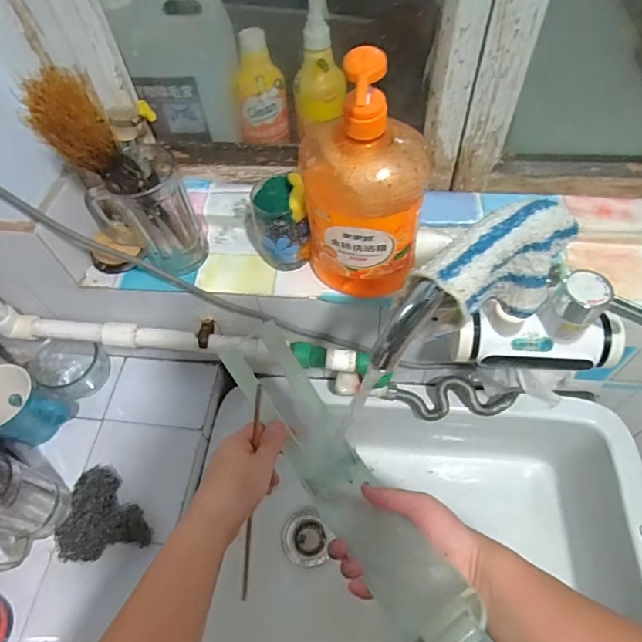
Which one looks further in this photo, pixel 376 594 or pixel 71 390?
pixel 71 390

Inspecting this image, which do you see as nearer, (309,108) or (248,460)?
(248,460)

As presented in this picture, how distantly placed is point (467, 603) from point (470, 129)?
1.510ft

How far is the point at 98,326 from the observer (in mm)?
627

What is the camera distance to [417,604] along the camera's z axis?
0.35 meters

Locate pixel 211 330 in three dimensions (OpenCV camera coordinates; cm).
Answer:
(-14.5, 1.3, 62.7)

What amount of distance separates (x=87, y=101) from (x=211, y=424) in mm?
451

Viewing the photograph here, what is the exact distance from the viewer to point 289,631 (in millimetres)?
753

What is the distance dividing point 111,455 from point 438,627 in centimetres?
52.0

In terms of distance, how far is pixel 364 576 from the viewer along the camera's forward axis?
1.291 ft

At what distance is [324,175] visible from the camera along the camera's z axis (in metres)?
0.42

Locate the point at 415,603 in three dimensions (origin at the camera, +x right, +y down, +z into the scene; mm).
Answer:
(71, 212, 355)

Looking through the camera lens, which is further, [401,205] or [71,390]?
[71,390]

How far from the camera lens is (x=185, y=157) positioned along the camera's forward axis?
0.60 meters

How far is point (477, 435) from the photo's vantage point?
83.8cm

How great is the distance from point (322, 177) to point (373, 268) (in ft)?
0.42

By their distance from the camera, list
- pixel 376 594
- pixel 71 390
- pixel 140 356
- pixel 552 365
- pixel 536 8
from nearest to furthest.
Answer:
pixel 376 594 < pixel 536 8 < pixel 552 365 < pixel 71 390 < pixel 140 356

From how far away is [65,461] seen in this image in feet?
2.21

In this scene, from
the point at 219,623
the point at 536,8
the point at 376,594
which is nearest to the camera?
the point at 376,594

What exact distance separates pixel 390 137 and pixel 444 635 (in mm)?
381

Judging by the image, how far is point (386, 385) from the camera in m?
0.67

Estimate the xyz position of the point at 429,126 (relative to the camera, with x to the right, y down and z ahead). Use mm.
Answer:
(124, -222, 541)

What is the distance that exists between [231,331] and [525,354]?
0.36m
